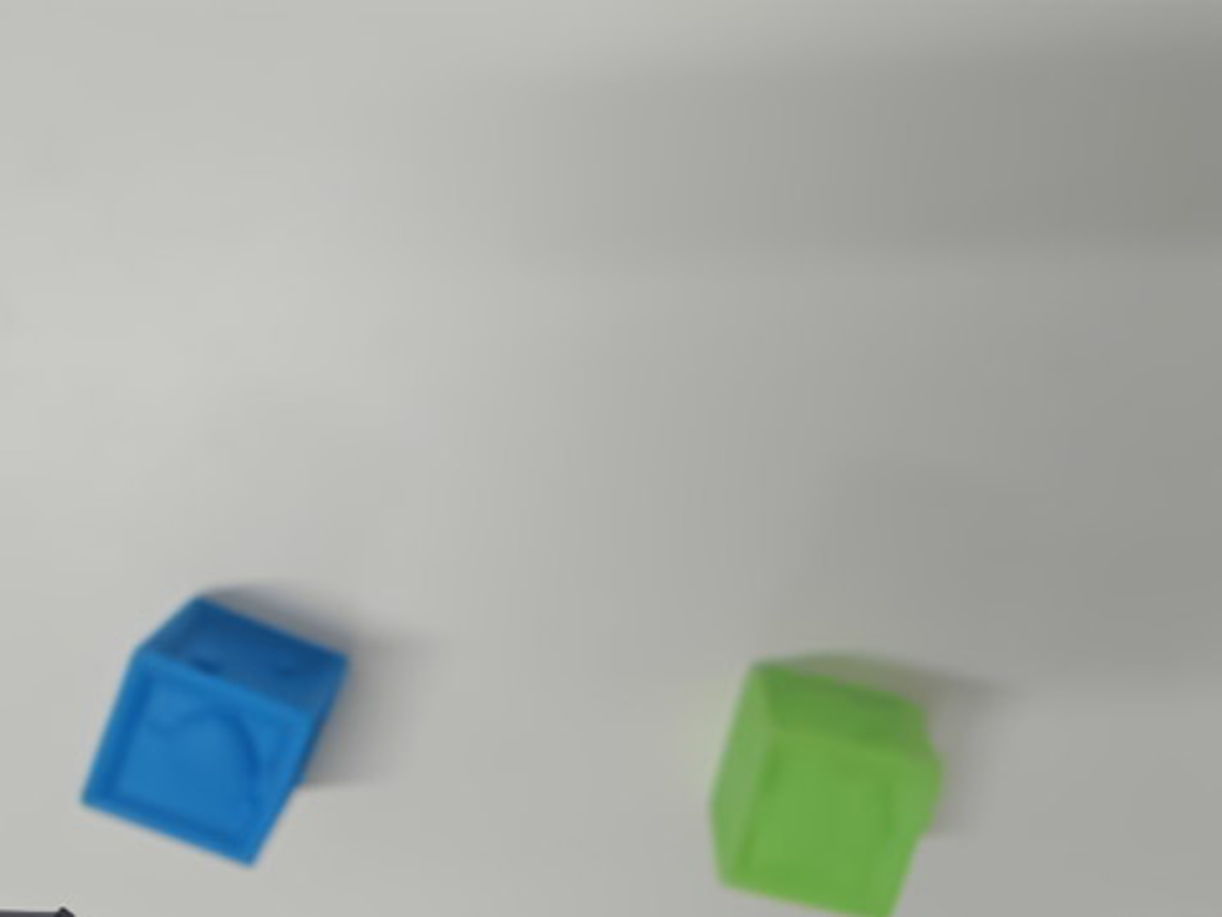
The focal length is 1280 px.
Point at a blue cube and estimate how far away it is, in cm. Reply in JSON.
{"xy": [217, 730], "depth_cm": 37.9}
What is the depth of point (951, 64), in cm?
36.8
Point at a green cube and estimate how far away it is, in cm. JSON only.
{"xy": [824, 786], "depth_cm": 38.5}
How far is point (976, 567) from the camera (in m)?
0.415
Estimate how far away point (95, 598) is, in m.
0.420
